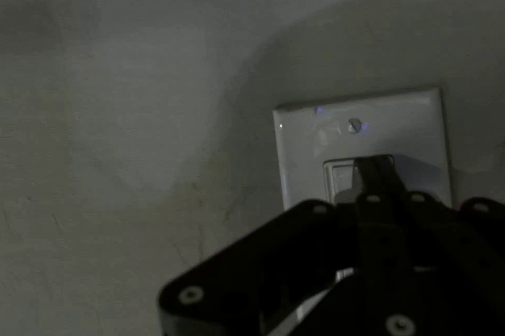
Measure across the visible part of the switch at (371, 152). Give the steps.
True size ≈ 8.1 cm
Edge pixels: (278, 161), (448, 145)
Size in the image = √((448 − 278)² + (161 − 145)²) = 171 px
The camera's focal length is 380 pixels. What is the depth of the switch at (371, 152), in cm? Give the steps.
Depth = focal length × true size ÷ size in the image = 380 × 8.1 ÷ 171 = 18.0 cm
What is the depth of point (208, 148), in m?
0.21
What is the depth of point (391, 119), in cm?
17.7
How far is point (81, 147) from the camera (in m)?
0.23
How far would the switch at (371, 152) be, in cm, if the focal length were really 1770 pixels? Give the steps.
Depth = focal length × true size ÷ size in the image = 1770 × 8.1 ÷ 171 = 83.8 cm
